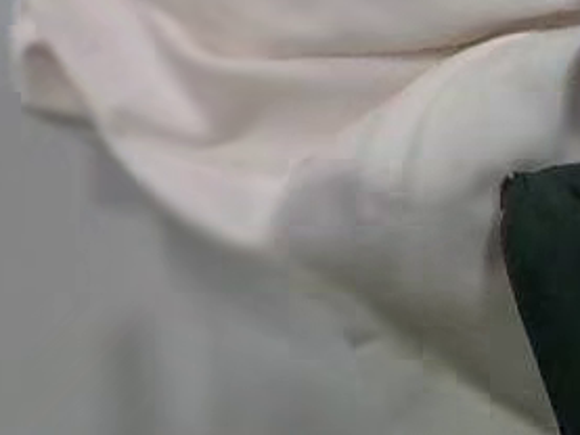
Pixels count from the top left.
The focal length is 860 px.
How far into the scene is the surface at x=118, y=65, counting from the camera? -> The depth is 0.178 m.
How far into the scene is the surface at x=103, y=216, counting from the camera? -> The depth is 0.272 m.
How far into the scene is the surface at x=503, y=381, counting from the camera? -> The depth is 0.114 m.
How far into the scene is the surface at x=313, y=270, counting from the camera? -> The depth is 0.126 m.
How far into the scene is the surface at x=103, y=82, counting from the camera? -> The depth is 0.179 m.
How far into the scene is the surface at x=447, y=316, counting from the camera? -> The depth is 0.114 m.
